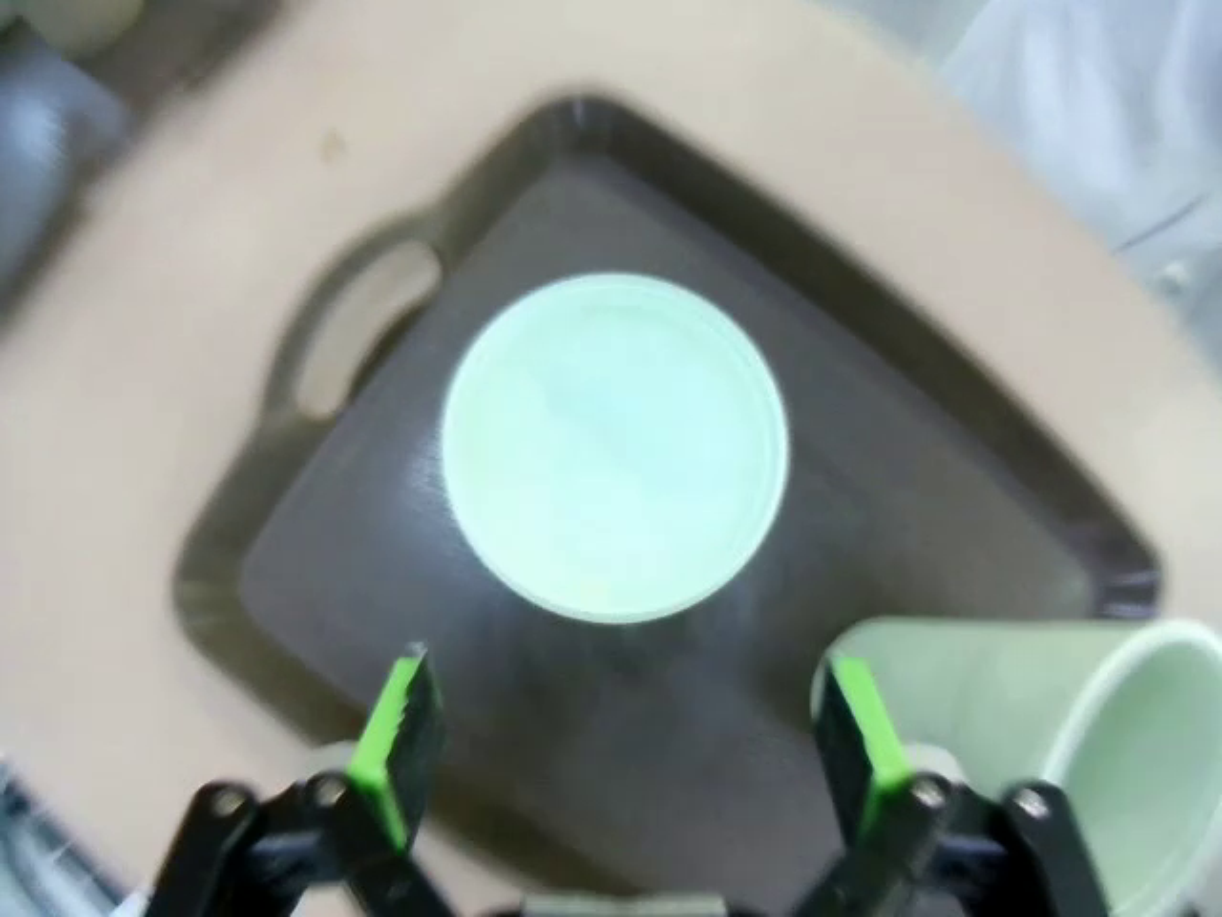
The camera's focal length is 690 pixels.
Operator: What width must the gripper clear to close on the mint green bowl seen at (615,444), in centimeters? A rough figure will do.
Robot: 11
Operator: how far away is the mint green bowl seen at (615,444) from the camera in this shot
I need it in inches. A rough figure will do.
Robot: 10
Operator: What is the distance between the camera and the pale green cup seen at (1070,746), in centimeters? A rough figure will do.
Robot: 12
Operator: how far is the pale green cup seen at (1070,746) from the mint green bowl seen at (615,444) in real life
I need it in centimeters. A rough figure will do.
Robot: 18
